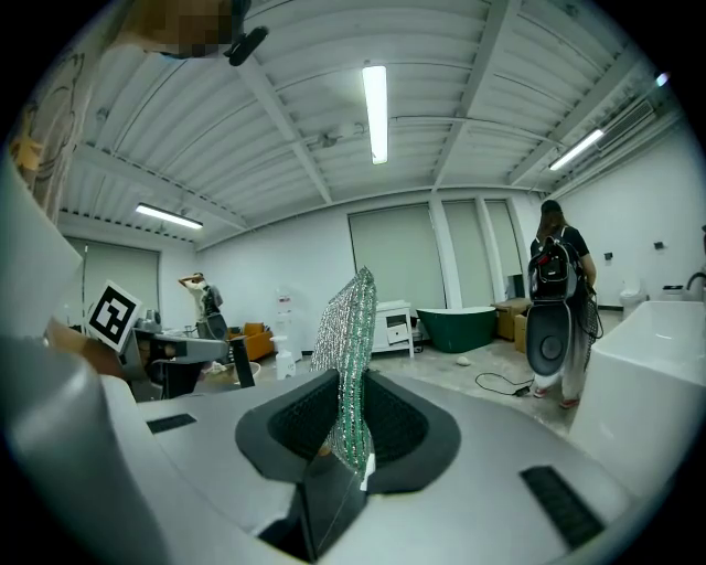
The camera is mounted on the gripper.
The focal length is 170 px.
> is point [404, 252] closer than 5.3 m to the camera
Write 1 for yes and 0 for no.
1
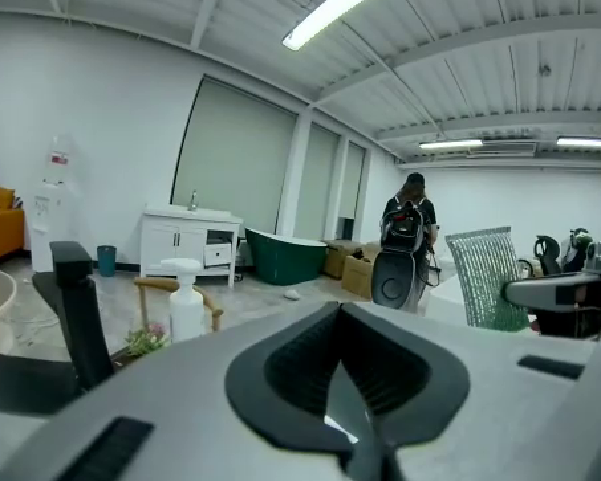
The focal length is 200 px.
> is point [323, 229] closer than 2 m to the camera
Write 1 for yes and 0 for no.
0
